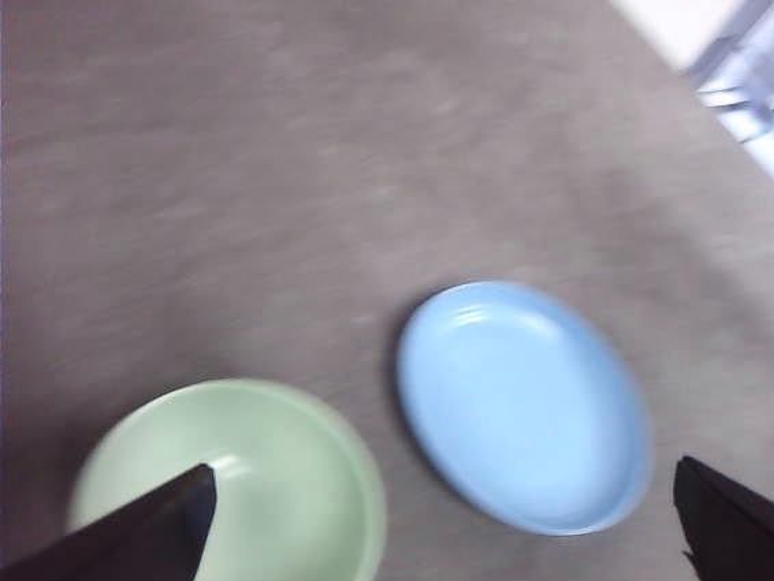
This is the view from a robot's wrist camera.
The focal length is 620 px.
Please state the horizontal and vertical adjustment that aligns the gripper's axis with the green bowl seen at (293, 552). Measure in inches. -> 3.4in to the left, 6.5in down.
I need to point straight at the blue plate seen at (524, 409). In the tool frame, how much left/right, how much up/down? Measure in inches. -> 2.2in to the right, 6.0in down.
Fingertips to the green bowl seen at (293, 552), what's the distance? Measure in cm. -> 25.3cm.
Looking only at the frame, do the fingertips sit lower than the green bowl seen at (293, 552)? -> No.
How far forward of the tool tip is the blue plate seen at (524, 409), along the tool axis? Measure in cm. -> 31.5cm.
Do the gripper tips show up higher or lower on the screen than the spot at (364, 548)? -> Higher.
